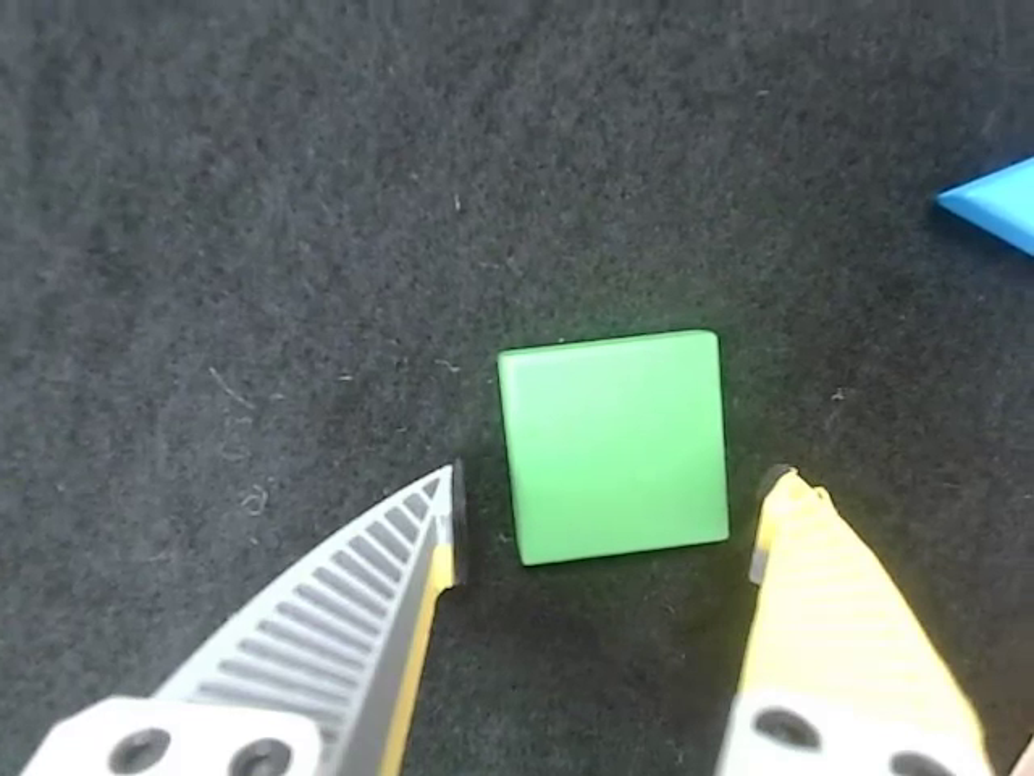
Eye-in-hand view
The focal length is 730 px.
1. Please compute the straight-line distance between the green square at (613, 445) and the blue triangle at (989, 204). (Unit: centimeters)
7.8
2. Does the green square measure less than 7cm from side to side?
yes
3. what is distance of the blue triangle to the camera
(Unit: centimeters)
12.8
